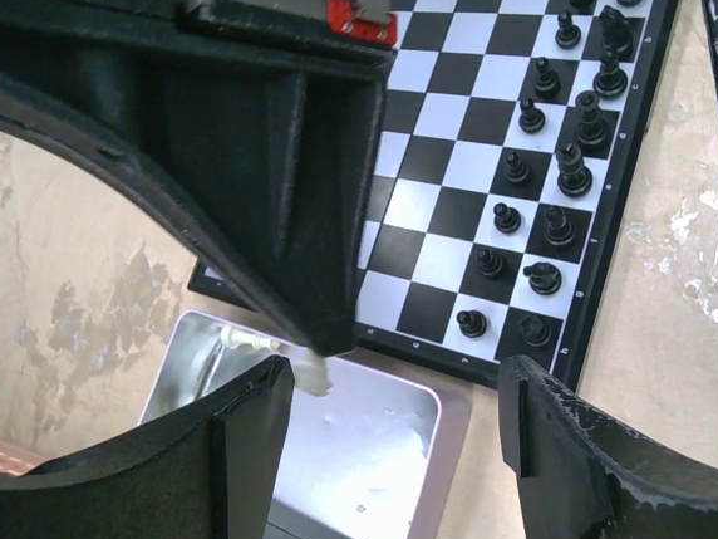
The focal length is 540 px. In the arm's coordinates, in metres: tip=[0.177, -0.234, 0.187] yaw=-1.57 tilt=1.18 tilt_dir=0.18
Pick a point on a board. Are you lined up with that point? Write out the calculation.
Board: pixel (478, 20)
Going straight down, the gripper lands at: (536, 412)
Offset right in the picture ≈ -0.020 m
Offset up in the picture ≈ 0.255 m
Picture right, in the arm's axes = (cos(yaw), sin(yaw)) = (cos(-1.57), sin(-1.57)) = (0.001, -1.000)
Picture up, in the arm's axes = (-sin(yaw), cos(yaw)) = (1.000, 0.001)
Move = offset right × picture right + offset up × picture up = -0.020 × (0.001, -1.000) + 0.255 × (1.000, 0.001) = (0.255, 0.020) m
Target = tip + move = (0.177, -0.234) + (0.255, 0.020) = (0.432, -0.214) m
Length of the move = √(0.255² + 0.020²) = 0.256 m
Lined up (within 0.02 m)? 0.256 ≥ 0.02, so no
